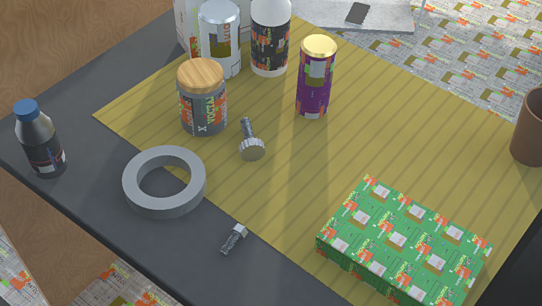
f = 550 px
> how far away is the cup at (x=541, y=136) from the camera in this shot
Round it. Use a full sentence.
From the viewpoint of this photo, the cup at (x=541, y=136) is 76 cm away.
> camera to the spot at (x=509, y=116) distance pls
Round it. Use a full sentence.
The z-distance from the camera to the spot at (x=509, y=116) is 192 cm.
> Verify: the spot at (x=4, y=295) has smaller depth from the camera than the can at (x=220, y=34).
no
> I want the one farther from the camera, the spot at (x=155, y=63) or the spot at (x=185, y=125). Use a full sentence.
Between the spot at (x=155, y=63) and the spot at (x=185, y=125), the one lying at greater depth is the spot at (x=155, y=63).
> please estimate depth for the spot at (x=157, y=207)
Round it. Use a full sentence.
From where the picture was taken, the spot at (x=157, y=207) is about 73 cm away.
